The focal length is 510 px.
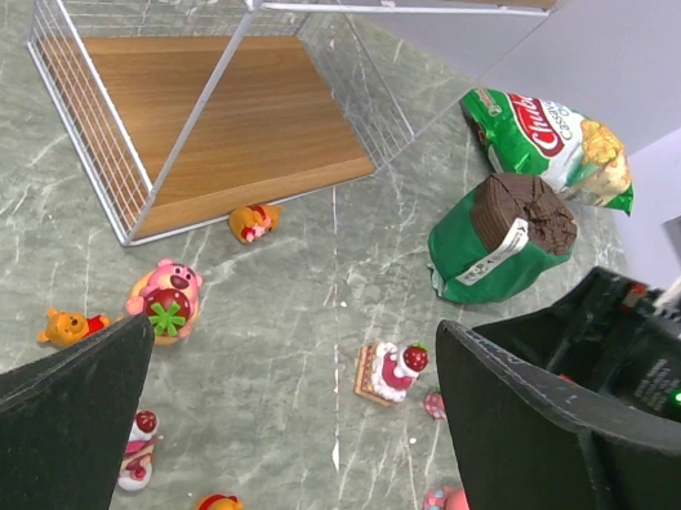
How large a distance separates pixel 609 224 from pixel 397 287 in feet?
1.804

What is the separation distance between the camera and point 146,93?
443 millimetres

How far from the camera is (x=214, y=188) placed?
0.443m

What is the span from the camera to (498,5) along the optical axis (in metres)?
0.359

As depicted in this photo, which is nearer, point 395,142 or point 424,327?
point 424,327

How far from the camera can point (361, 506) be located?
1.355 ft

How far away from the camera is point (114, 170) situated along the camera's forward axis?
395mm

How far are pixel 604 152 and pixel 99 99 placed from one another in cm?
65.4

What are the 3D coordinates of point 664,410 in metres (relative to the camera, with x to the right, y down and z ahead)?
(0.203, 0.097, 0.322)

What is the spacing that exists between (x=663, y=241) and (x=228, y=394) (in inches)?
32.28

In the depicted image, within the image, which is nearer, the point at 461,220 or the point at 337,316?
the point at 337,316

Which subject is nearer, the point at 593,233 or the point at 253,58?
the point at 253,58

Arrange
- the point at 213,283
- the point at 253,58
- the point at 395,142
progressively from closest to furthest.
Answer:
1. the point at 213,283
2. the point at 253,58
3. the point at 395,142

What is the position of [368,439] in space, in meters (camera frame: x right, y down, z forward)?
(0.024, 0.163, 0.443)

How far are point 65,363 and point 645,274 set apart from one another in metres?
0.987

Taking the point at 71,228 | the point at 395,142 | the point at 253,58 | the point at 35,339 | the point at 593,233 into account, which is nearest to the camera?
the point at 35,339

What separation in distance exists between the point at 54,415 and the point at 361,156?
509mm

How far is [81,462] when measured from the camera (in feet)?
0.336

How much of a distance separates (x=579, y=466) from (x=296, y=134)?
0.490m

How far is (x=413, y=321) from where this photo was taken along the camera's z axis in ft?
1.749

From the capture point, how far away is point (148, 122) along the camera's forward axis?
1.413ft

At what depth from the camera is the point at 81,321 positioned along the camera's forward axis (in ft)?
1.076

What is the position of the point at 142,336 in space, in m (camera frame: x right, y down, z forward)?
(-0.056, 0.023, 0.140)
